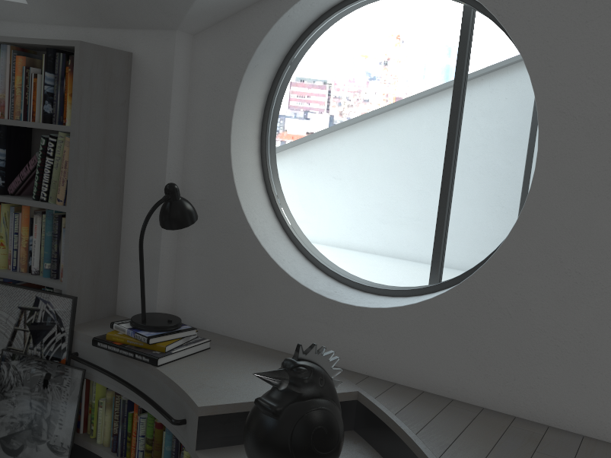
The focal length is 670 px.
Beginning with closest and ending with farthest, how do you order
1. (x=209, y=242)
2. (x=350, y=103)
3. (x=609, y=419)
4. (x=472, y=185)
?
(x=609, y=419) → (x=209, y=242) → (x=350, y=103) → (x=472, y=185)

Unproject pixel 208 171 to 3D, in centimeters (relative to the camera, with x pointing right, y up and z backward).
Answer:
(-49, 29, -340)

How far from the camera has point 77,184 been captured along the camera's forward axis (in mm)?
3240

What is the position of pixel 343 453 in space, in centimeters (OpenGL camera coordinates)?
(15, -88, -262)

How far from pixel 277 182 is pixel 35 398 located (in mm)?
17805

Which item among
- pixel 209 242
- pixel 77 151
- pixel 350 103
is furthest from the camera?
pixel 350 103

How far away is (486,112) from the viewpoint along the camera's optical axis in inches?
1522

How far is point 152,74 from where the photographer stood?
11.1 feet

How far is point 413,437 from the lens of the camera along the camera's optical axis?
2.42 metres

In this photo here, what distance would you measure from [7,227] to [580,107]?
9.03 feet

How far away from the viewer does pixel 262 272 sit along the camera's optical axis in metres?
3.28

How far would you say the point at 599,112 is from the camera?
2475 mm

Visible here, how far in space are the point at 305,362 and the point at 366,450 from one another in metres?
0.76

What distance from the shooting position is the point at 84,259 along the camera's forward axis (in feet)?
11.0

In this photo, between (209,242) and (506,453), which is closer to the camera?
(506,453)

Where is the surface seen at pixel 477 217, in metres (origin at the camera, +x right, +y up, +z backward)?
(10.03, 0.69, -39.07)

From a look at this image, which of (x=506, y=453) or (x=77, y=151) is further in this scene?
(x=77, y=151)

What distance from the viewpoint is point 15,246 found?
3444 millimetres

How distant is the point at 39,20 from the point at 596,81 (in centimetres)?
276

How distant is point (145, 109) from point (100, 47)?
359 mm

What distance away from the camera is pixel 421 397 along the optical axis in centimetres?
282

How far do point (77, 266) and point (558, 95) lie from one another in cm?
232
